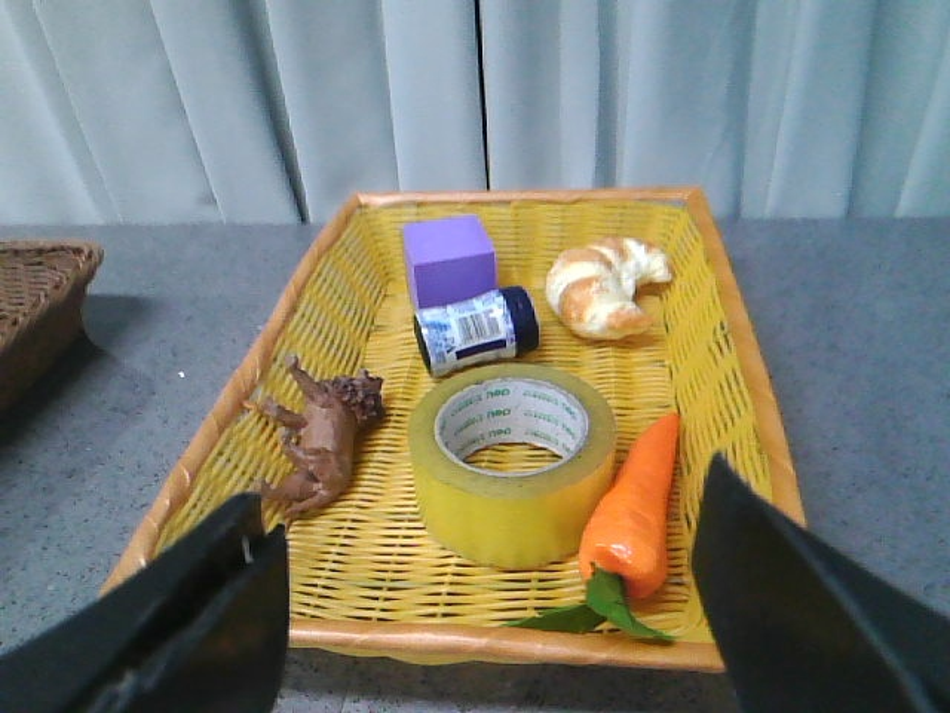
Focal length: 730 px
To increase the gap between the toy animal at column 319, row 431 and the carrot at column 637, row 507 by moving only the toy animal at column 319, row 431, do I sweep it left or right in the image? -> left
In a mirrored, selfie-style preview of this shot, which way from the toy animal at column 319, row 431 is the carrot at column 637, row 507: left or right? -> left
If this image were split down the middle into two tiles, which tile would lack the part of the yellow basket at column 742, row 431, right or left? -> left
